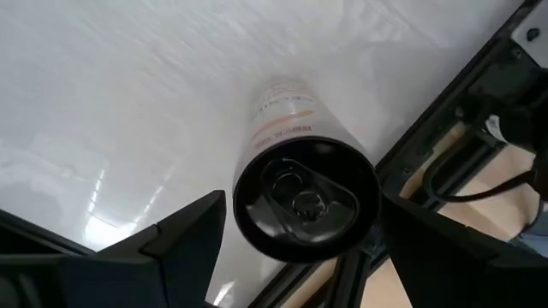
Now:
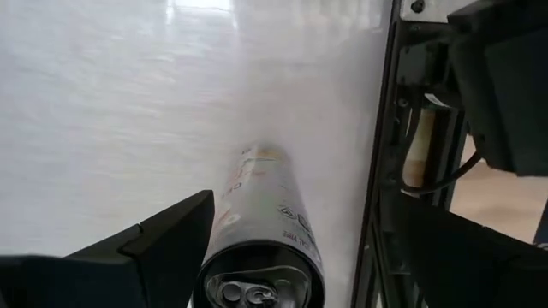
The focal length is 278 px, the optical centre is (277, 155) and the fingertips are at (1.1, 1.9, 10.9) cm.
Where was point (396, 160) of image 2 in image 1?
[418, 159]
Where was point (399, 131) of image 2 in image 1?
[436, 136]
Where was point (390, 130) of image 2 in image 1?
[429, 131]
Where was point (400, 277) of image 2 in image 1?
[364, 257]
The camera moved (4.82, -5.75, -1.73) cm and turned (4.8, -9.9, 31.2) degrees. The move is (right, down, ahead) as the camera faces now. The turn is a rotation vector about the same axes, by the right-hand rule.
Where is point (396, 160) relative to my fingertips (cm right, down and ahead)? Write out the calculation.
Match in image 1: (418, 159)
Lens distortion: small
Corrected for the turn = (418, 159) rotated by (-4.8, 9.9, -31.2) degrees = (467, 88)
Disparity in y = 88 - 160 = -72 px
Pixels from centre = 88 - 155 = -67 px
Depth = (focal length * move down - pixels from centre * move ahead) / disparity = (278 * (-5.75) - (-67) * (-1.73)) / (-72) = (-1598.5 - 115.91) / (-72) = -1714.41 / (-72) = 23.8 cm
Right of the camera = (x - centre x) * depth / focal length = (396 - 277) * 23.8 / 278 = 10.2 cm
Down from the camera = (y - centre y) * depth / focal length = (160 - 155) * 23.8 / 278 = 0.4 cm
Offset = (right, down, depth) - fingertips = (10.2, 0.4, 23.8) - (1.1, 1.9, 10.9) = (9.1, -1.5, 12.9) cm
Would the fingertips close on that exact spot? no
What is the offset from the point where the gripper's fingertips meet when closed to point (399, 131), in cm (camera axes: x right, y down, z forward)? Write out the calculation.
Match in image 1: (436, 136)
Lens distortion: small
Corrected for the turn = (436, 136) rotated by (-4.8, 9.9, -31.2) degrees = (470, 56)
Disparity in y = 56 - 131 = -75 px
Pixels from centre = 56 - 155 = -99 px
Depth = (focal length * move down - pixels from centre * move ahead) / disparity = (278 * (-5.75) - (-99) * (-1.73)) / (-75) = (-1598.5 - 171.27) / (-75) = -1769.77 / (-75) = 23.6 cm
Right of the camera = (x - centre x) * depth / focal length = (399 - 277) * 23.6 / 278 = 10.4 cm
Down from the camera = (y - centre y) * depth / focal length = (131 - 155) * 23.6 / 278 = -2.0 cm
Offset = (right, down, depth) - fingertips = (10.4, -2.0, 23.6) - (1.1, 1.9, 10.9) = (9.3, -3.9, 12.7) cm
Would the fingertips close on that exact spot? no
